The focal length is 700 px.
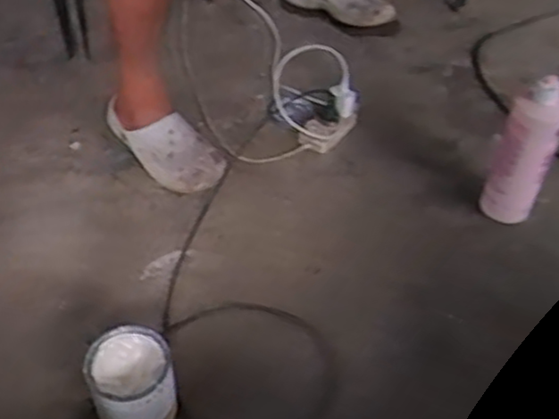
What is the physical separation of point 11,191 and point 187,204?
294 mm

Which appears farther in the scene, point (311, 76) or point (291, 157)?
point (311, 76)

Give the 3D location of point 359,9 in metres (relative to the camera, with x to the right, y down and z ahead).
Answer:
(0.172, -0.430, 1.530)

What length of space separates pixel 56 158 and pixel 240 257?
0.38m

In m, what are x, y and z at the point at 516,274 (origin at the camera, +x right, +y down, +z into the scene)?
(0.363, 0.099, 1.083)

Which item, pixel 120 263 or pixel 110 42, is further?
pixel 110 42

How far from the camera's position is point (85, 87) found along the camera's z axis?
4.300 feet

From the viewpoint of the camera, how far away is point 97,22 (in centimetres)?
164.4

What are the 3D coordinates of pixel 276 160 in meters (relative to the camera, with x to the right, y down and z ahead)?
(-0.006, -0.087, 1.245)

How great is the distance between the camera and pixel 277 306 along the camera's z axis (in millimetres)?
1030

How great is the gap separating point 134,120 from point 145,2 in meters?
0.24

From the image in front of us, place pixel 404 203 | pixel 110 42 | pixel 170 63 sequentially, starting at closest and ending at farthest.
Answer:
pixel 404 203 < pixel 170 63 < pixel 110 42

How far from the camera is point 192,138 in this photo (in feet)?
3.88

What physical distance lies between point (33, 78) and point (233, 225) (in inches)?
21.31

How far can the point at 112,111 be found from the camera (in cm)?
123.3

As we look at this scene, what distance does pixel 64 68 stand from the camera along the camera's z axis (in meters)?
1.36

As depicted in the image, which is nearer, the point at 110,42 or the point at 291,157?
the point at 291,157

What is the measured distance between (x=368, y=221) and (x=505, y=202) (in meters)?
0.22

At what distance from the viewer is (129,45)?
1.09 metres

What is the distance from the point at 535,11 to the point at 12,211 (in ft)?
4.41

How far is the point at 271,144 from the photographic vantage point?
4.165ft

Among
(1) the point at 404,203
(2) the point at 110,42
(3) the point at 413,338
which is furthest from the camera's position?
(2) the point at 110,42

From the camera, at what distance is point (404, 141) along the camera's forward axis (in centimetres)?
130.5
